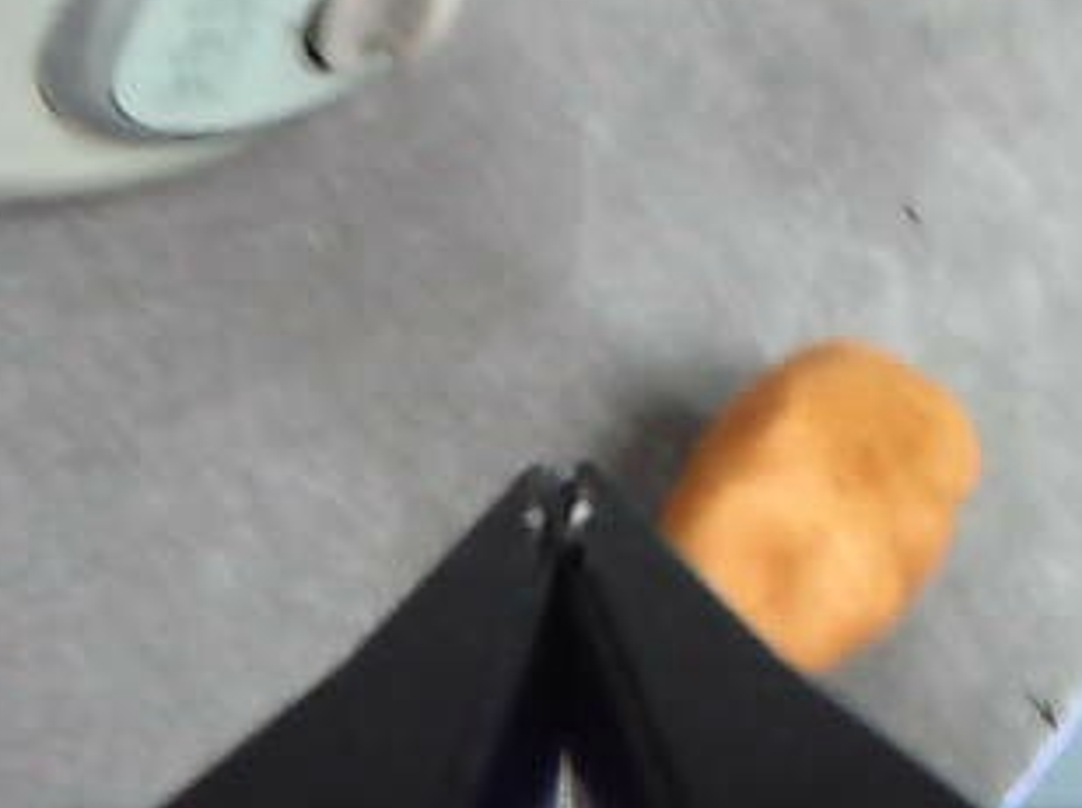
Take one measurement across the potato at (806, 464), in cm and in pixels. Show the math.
Physical size ≈ 5.8 cm
Endpoints: (738, 396), (924, 582)
Apparent size = sqrt((924 - 738)^2 + (582 - 396)^2) = 263 px
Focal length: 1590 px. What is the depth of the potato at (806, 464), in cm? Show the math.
Distance = focal length * physical size / apparent size = 1590 * 5.8 / 263 = 35.1 cm
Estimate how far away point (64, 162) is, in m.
0.317
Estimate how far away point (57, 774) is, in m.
0.279
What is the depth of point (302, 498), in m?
0.338
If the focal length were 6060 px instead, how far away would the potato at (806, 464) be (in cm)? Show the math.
Distance = focal length * physical size / apparent size = 6060 * 5.8 / 263 = 133.6 cm
